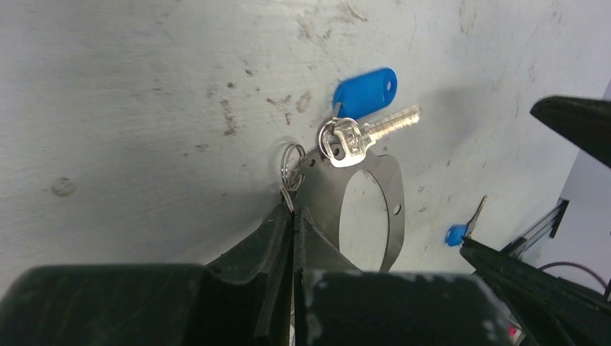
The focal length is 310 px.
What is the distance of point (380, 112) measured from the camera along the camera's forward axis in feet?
0.607

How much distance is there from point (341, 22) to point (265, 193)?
0.290 ft

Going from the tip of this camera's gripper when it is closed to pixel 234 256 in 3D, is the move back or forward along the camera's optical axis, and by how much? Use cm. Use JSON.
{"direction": "back", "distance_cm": 6.5}

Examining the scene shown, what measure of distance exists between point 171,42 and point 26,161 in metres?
0.058

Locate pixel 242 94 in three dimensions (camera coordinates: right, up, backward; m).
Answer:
(-0.025, 0.034, -0.128)

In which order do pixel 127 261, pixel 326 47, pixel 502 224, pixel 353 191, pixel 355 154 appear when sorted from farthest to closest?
pixel 502 224, pixel 353 191, pixel 355 154, pixel 326 47, pixel 127 261

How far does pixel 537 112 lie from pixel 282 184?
13.7 cm

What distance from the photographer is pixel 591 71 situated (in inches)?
16.90

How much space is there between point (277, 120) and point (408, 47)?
0.096m

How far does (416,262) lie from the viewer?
0.297m

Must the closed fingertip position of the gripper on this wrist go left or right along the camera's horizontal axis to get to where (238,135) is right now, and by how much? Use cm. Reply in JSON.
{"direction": "left", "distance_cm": 2.3}

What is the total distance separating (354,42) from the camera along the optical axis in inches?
6.08

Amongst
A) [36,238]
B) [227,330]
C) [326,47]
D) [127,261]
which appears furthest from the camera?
[326,47]

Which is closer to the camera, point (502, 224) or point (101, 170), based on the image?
point (101, 170)

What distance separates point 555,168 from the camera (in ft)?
1.649

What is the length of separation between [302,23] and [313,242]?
94mm

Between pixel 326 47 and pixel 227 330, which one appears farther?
pixel 326 47

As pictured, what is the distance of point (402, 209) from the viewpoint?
0.790 feet

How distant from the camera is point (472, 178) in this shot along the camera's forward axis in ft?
1.005

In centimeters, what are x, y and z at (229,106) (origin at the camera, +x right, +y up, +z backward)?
(-3.0, 2.9, -12.6)

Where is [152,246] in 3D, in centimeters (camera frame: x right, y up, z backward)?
(-6.2, -2.9, -12.8)

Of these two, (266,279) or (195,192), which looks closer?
(266,279)

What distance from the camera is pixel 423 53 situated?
0.625 feet

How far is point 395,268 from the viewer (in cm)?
27.3

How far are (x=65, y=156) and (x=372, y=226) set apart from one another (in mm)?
183

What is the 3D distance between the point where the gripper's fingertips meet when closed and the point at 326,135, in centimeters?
4.4

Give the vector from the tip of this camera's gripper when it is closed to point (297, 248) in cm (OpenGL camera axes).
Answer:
(0.3, -0.4, 5.7)
